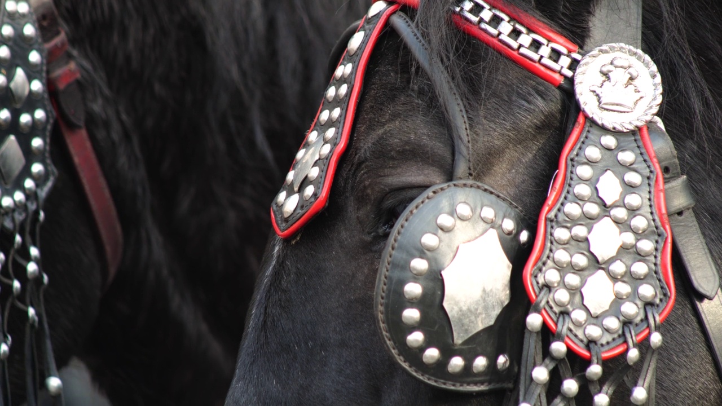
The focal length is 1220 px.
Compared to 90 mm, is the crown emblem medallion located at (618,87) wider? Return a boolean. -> false
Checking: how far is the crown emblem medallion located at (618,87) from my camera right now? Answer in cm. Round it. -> 78
